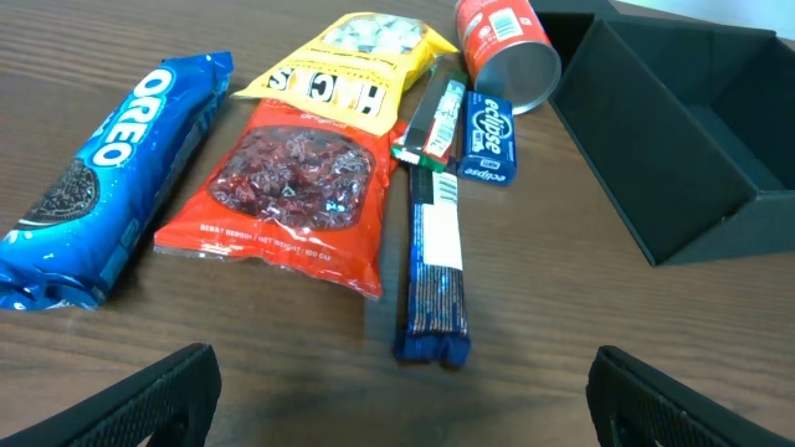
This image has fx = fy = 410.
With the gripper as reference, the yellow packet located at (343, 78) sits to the left.
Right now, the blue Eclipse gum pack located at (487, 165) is twenty-one centimetres from the gripper tips.
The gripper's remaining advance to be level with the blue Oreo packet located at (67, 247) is eight centimetres.
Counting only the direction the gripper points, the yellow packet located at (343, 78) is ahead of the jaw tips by twenty-two centimetres.
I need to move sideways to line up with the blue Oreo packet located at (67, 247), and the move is fourteen centimetres to the left.
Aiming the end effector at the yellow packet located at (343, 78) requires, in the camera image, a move up.
